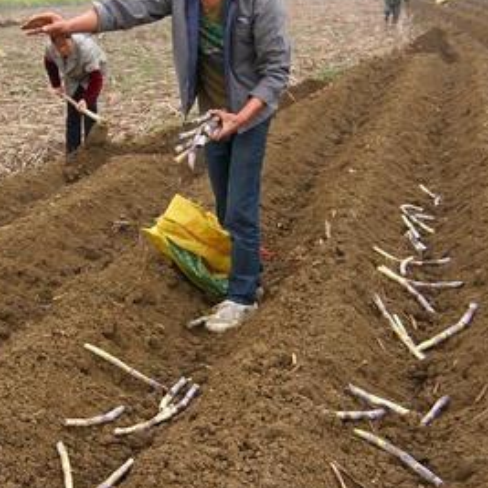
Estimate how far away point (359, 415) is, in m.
4.195
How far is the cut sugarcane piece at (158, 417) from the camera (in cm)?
432.6
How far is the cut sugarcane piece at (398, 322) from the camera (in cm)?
514.1
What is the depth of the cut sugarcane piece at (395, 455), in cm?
391.8
